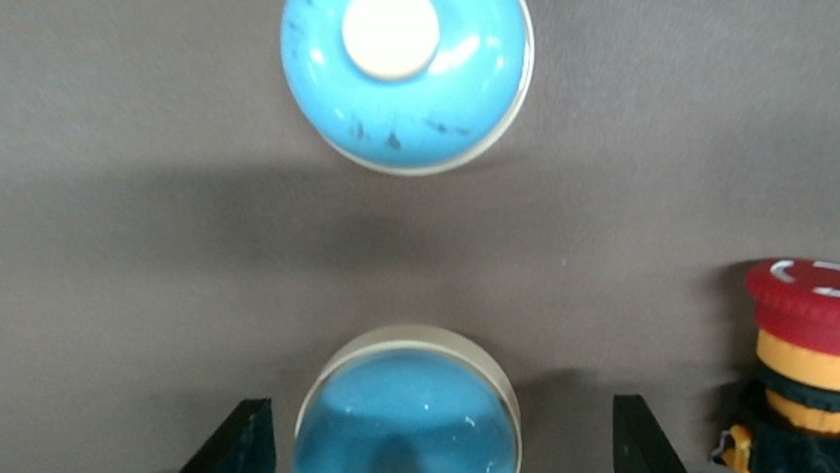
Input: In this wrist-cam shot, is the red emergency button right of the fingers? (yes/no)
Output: Yes.
